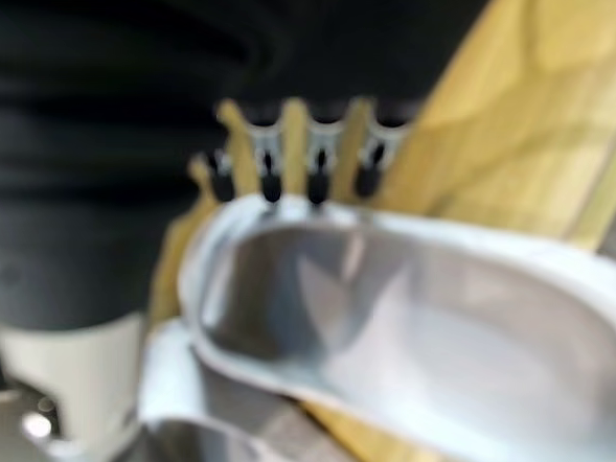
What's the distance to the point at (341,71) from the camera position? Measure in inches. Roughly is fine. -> 3 in
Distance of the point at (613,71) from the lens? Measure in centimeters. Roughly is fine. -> 12 cm
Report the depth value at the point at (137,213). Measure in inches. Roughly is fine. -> 3 in
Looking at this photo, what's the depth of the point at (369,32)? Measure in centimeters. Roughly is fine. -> 6 cm
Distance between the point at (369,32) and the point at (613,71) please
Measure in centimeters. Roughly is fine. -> 11 cm
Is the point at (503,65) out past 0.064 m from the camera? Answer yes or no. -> yes
